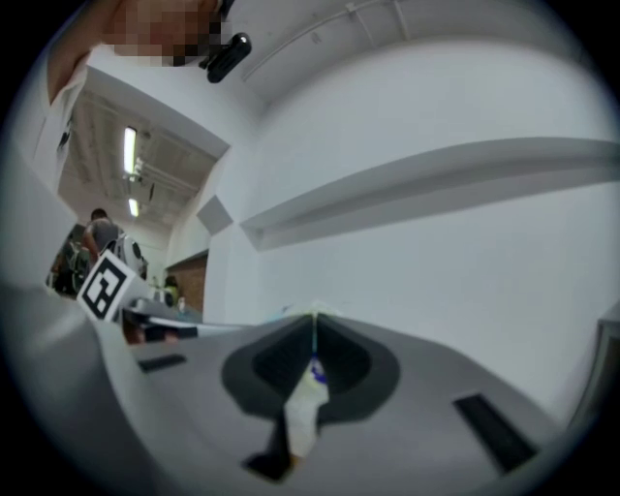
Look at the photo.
Pixel 211,284 has a depth from the camera of 83.4 cm.
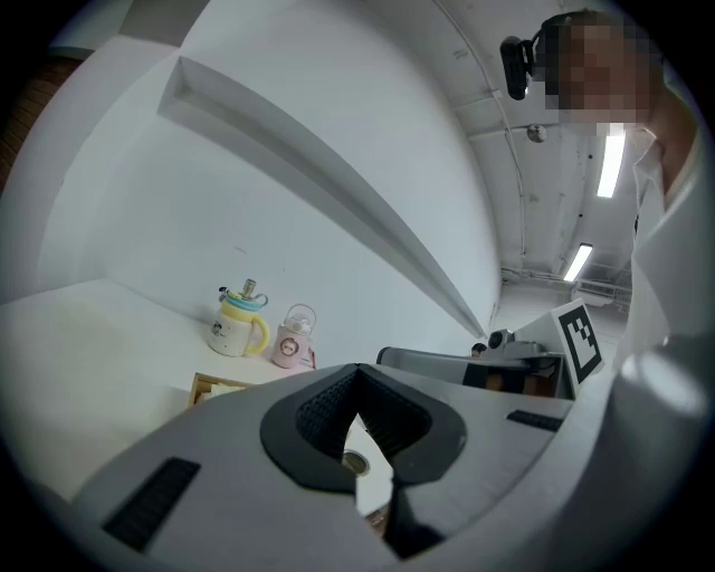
Pixel 246,256 has a depth from the camera of 52.1 cm.
